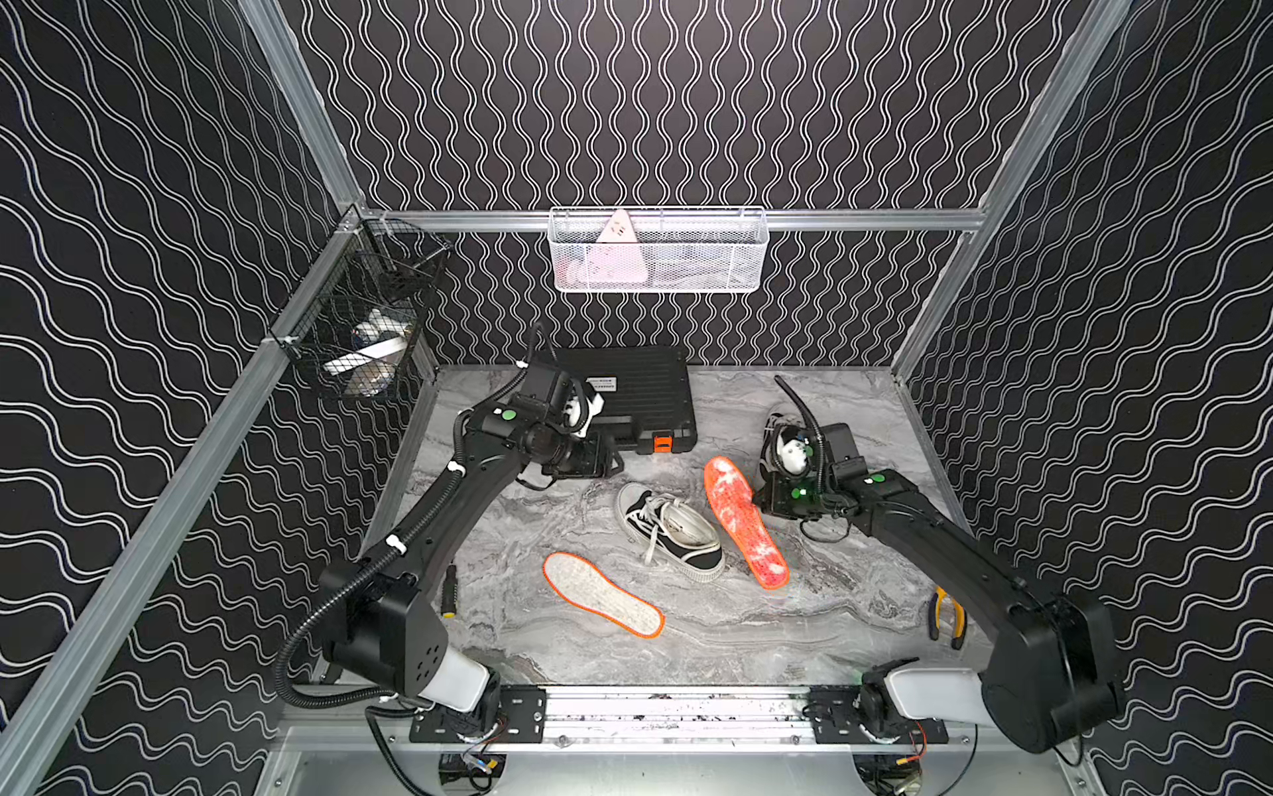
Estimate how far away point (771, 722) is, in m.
0.771
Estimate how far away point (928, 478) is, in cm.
103.5
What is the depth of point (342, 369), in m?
0.751
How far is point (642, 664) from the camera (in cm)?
81.1
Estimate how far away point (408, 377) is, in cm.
118.5
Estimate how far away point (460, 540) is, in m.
0.501
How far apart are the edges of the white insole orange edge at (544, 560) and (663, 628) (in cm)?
24.5
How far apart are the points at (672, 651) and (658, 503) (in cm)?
24.9
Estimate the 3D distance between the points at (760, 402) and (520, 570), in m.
0.649
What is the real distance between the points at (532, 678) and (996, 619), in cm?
65.3
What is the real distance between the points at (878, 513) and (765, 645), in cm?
36.4
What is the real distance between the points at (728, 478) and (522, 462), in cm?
42.1
